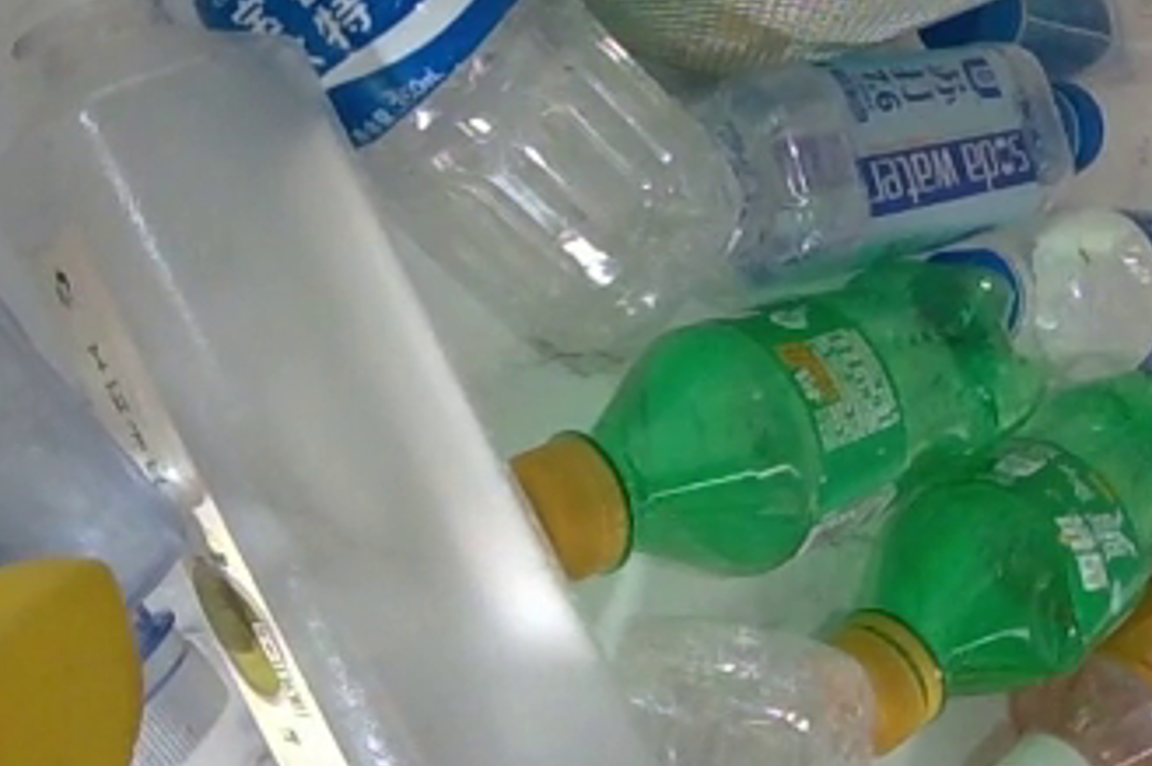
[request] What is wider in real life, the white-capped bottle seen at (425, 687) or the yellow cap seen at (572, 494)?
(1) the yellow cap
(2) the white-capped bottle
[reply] 2
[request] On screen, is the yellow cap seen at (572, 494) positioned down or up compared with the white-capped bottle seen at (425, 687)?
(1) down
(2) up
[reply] 2
